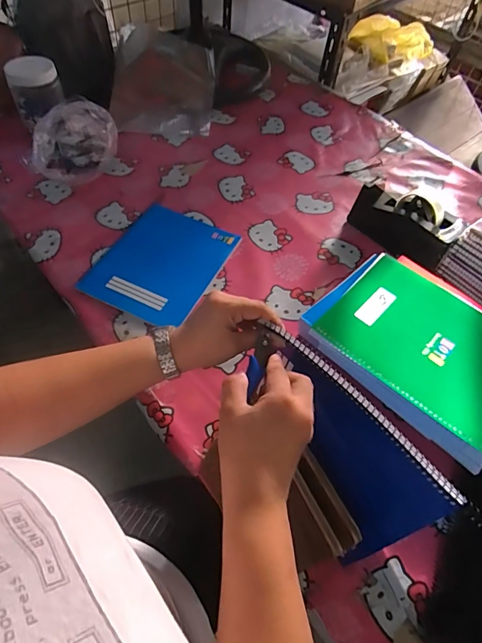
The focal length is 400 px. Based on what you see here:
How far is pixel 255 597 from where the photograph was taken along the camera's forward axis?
27.6 centimetres

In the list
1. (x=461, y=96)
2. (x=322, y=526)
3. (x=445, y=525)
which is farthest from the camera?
(x=461, y=96)

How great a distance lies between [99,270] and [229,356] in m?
0.394

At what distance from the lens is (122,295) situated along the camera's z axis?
2.253 ft

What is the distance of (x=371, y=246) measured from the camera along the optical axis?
77.0 cm

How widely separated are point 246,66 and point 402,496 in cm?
119.7

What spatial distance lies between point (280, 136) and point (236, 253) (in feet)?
1.325

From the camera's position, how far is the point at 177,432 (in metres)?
0.569

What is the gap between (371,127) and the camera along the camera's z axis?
3.307 feet

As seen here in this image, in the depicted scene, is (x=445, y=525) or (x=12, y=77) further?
(x=12, y=77)

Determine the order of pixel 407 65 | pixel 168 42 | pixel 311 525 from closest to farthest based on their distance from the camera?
pixel 311 525 < pixel 168 42 < pixel 407 65

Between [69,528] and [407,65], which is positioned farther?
[407,65]

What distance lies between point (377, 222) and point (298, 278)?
19.3cm

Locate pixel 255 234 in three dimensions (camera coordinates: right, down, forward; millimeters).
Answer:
(29, -173, 795)

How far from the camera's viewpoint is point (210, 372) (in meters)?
0.612

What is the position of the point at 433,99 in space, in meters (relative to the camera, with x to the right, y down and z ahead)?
(0.742, -0.857, 1.543)

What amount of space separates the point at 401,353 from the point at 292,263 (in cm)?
29.1

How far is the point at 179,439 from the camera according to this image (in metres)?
0.564

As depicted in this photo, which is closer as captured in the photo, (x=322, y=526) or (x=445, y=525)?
(x=322, y=526)

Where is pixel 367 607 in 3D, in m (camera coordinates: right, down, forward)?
(0.148, 0.333, 0.465)

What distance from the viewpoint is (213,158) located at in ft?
3.031

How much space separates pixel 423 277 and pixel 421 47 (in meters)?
1.191

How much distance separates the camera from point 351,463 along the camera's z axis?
48.1 cm
